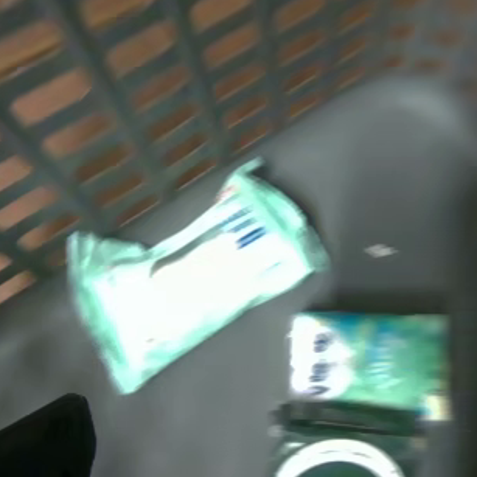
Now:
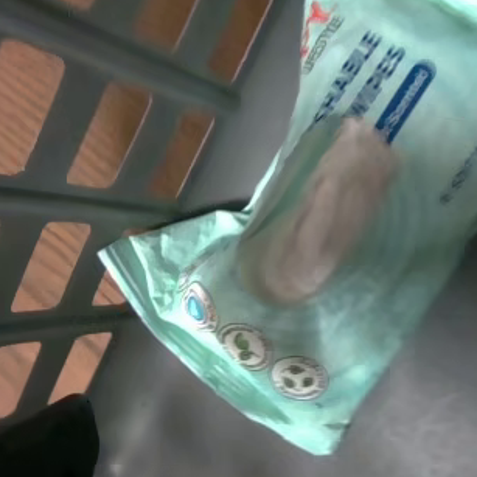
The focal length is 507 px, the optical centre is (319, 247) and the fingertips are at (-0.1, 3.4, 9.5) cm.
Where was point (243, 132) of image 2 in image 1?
[165, 212]
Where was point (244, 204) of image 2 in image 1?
[150, 246]
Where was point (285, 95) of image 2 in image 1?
[194, 205]
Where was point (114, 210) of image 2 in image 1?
[92, 219]
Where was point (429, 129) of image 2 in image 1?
[254, 252]
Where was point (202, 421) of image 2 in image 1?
[58, 354]
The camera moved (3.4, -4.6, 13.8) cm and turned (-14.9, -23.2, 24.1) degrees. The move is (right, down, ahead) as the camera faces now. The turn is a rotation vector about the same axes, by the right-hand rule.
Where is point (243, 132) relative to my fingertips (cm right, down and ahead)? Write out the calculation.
Same point in image 1: (165, 212)
Lens distortion: small
With the camera's turn undone = (165, 212) rotated by (14.9, 23.2, -24.1) degrees = (339, 105)
Parallax in x = 339 - 243 = 96 px
Pixels from centre = 339 - 319 = 20 px
Depth = (focal length * move right - pixels from centre * move ahead) / parallax = (507 * 3.4 - 20 * 13.8) / 96 = (1723.8 - 276) / 96 = 1447.8 / 96 = 15.1 cm
Right of the camera = (x - centre x) * depth / focal length = (243 - 319) * 15.1 / 507 = -2.3 cm
Down from the camera = (y - centre y) * depth / focal length = (132 - 247) * 15.1 / 507 = -3.4 cm
Offset = (right, down, depth) - fingertips = (-2.3, -3.4, 15.1) - (-0.1, 3.4, 9.5) = (-2.2, -6.8, 5.6) cm
Between the fingers? no
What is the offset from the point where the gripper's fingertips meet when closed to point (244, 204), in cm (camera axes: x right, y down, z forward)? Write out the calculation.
Same point in image 1: (150, 246)
Lens distortion: small
With the camera's turn undone = (150, 246) rotated by (14.9, 23.2, -24.1) degrees = (341, 142)
Parallax in x = 341 - 244 = 97 px
Pixels from centre = 341 - 319 = 22 px
Depth = (focal length * move right - pixels from centre * move ahead) / parallax = (507 * 3.4 - 22 * 13.8) / 97 = (1723.8 - 303.6) / 97 = 1420.2 / 97 = 14.6 cm
Right of the camera = (x - centre x) * depth / focal length = (244 - 319) * 14.6 / 507 = -2.2 cm
Down from the camera = (y - centre y) * depth / focal length = (204 - 247) * 14.6 / 507 = -1.2 cm
Offset = (right, down, depth) - fingertips = (-2.2, -1.2, 14.6) - (-0.1, 3.4, 9.5) = (-2.1, -4.6, 5.1) cm
Between the fingers? no
